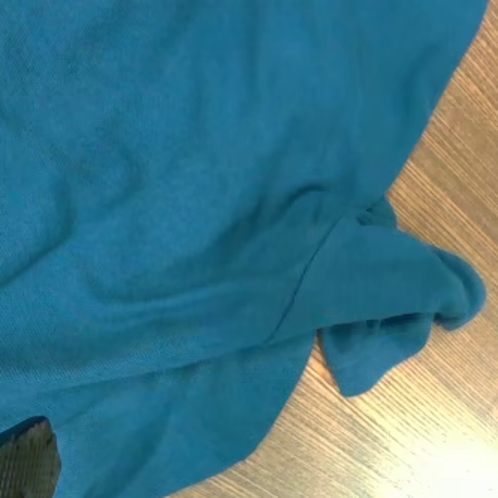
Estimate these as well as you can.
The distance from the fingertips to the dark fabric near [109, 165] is 6 inches.
